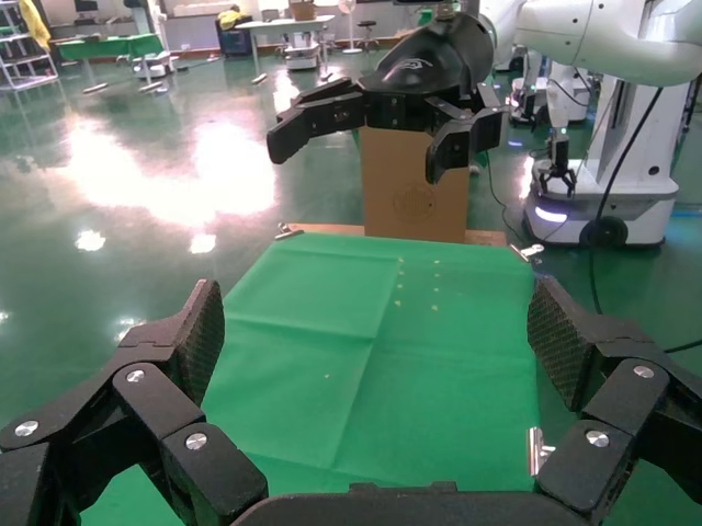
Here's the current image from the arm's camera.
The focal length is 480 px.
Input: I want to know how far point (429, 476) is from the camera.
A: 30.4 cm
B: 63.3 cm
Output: B
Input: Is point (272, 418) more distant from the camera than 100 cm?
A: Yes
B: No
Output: B
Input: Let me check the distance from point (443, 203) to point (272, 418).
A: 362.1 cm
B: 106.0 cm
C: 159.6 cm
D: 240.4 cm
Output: C
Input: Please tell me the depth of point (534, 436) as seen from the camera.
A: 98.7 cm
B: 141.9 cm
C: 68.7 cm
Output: C
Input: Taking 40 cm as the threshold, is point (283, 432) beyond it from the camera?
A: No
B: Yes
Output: B
